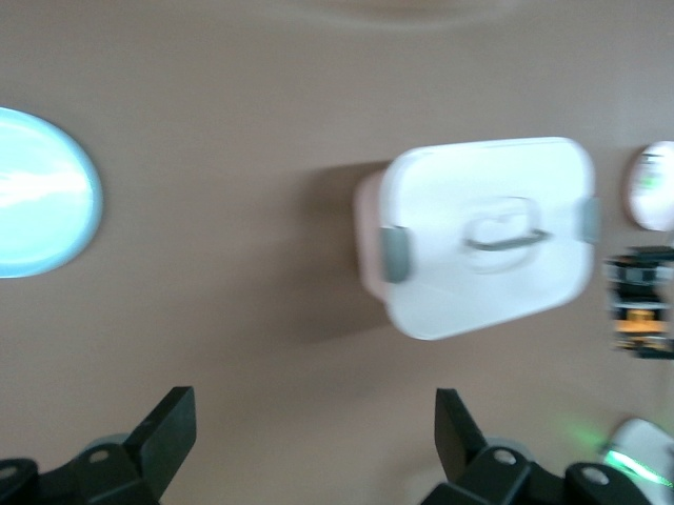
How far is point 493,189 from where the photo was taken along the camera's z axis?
0.515m

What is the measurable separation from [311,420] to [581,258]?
18.68 inches

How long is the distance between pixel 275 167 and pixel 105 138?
20.8 centimetres

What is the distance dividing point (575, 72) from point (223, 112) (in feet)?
2.088

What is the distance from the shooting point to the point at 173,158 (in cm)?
51.5

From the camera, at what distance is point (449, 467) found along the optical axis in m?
0.128

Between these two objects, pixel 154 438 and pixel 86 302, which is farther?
pixel 86 302

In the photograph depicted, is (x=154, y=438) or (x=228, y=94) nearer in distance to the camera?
(x=154, y=438)

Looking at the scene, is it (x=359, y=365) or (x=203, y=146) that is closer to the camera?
(x=203, y=146)

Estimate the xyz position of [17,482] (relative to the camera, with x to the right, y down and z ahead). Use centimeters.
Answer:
(-7.5, 5.2, 9.4)

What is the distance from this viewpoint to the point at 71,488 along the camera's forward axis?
97mm

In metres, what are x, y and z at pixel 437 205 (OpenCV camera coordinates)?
(0.116, -0.061, 0.487)

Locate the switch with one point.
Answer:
[642,321]

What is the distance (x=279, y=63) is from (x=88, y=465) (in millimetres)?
545

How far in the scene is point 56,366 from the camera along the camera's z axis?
499 mm

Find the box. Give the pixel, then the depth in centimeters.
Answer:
(479, 237), 51.6 centimeters

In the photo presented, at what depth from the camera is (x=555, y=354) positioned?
822 mm

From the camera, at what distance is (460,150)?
1.601 ft

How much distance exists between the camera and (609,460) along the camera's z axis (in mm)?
918
